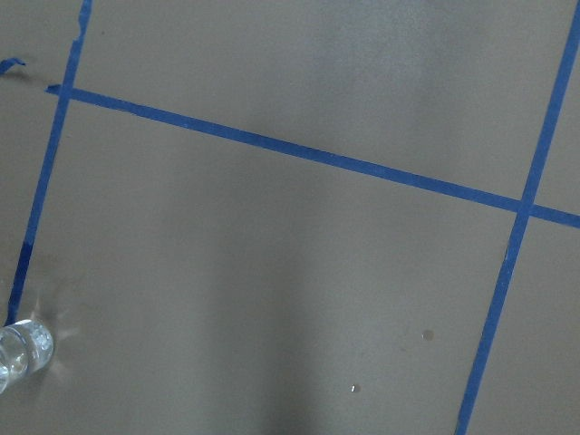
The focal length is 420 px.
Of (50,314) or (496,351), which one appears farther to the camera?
(50,314)

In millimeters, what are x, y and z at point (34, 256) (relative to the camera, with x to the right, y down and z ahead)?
(-229, 37, 374)

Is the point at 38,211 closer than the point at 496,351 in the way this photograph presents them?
No

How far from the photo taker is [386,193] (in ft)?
1.14

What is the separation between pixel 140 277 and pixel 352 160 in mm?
210

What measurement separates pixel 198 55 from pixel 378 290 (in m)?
0.25

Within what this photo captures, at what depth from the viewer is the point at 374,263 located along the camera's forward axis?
351 millimetres

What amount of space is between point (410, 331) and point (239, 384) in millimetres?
152

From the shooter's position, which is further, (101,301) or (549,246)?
(101,301)

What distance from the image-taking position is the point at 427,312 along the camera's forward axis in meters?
0.35

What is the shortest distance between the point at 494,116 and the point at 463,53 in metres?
0.06

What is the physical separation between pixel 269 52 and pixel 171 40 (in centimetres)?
8.6

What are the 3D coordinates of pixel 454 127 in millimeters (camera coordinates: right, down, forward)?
(134, -73, 343)

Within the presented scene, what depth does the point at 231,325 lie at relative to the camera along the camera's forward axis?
361 mm

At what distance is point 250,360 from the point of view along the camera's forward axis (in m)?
0.36

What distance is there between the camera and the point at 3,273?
0.38 metres

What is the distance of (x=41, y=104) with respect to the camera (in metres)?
0.37

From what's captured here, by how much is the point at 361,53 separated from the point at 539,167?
17.2 centimetres

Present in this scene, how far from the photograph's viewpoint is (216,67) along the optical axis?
0.36m

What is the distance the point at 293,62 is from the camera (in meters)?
0.35

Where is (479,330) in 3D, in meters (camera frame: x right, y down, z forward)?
(0.155, 0.094, 0.345)
